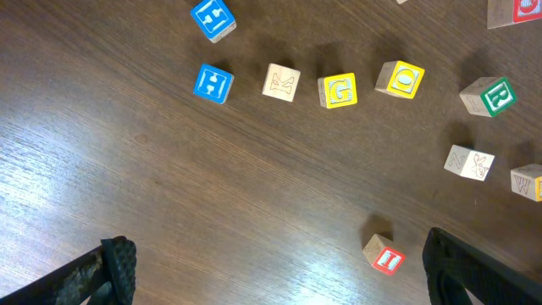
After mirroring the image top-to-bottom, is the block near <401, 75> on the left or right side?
Right

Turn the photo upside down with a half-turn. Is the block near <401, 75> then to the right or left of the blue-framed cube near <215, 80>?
Left

